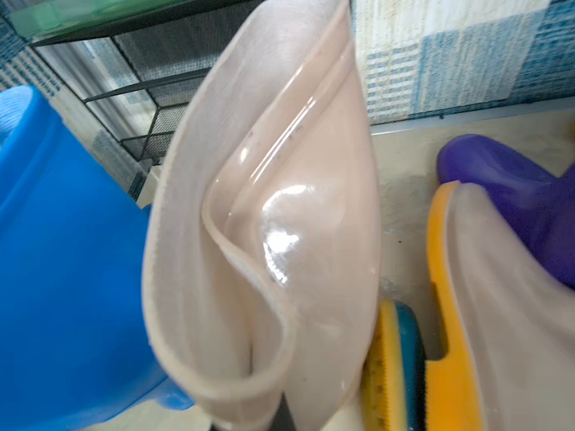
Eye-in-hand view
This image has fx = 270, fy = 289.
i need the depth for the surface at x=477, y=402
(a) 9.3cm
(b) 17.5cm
b
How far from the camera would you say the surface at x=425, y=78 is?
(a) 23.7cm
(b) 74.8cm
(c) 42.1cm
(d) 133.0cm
c
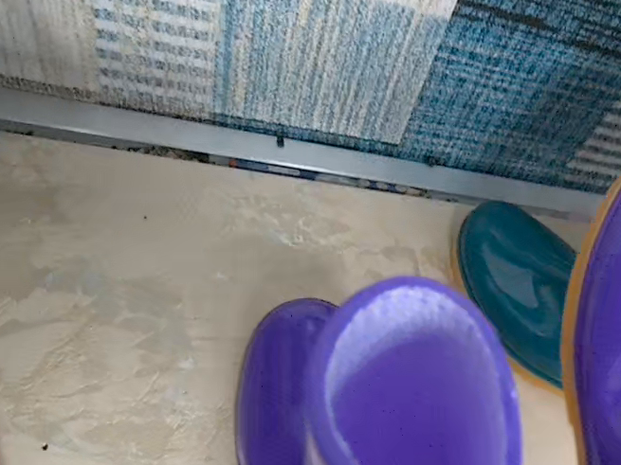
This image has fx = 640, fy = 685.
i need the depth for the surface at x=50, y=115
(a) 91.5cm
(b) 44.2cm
b
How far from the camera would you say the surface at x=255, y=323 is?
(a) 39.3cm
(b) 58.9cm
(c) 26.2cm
a
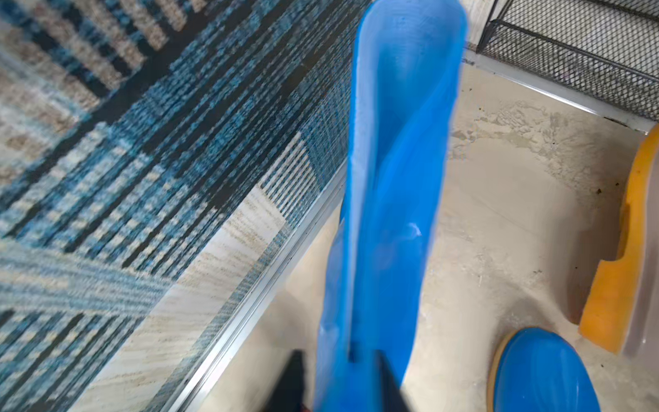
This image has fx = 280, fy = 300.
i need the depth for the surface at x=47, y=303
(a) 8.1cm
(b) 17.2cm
b
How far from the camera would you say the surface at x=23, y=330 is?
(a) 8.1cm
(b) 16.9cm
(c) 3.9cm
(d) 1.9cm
b
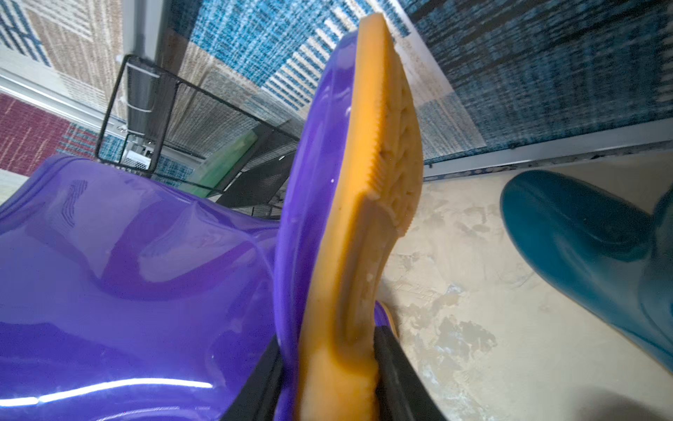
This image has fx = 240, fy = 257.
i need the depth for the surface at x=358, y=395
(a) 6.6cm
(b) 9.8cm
a
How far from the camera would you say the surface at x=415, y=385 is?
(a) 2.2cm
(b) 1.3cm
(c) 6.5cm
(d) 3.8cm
c
